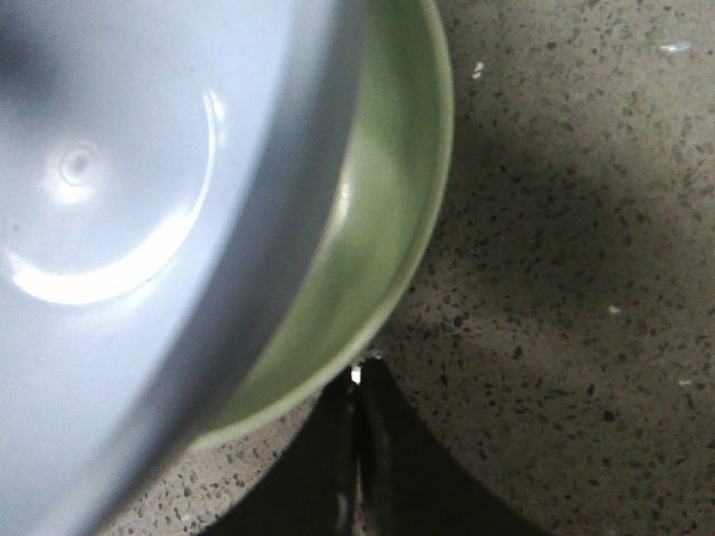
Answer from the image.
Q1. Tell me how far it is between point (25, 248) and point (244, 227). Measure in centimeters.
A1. 5.9 centimeters

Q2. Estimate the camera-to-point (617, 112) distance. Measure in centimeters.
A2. 15.0 centimeters

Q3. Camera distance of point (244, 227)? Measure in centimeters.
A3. 11.1 centimeters

